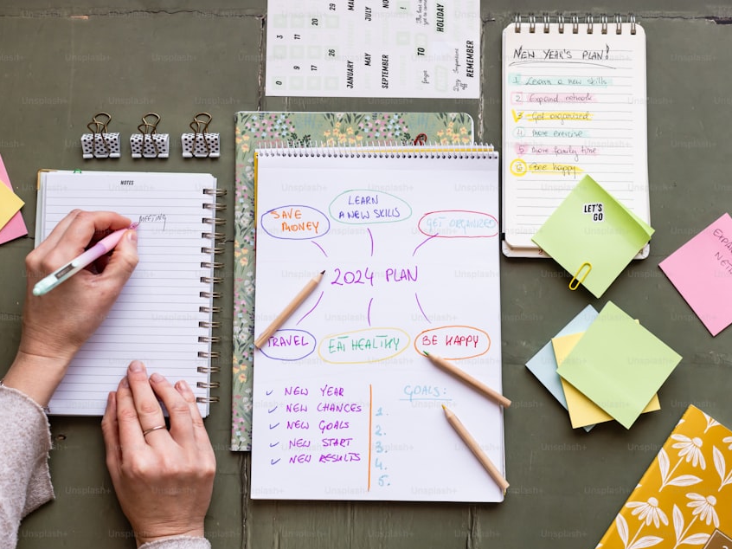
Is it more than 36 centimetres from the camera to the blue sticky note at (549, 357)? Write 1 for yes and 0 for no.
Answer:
1
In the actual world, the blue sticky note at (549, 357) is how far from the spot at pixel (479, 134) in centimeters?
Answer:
about 19.6 centimetres
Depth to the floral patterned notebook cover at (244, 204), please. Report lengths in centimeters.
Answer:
about 69.2 centimetres
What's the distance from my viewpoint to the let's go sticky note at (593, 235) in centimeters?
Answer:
about 68.2 centimetres
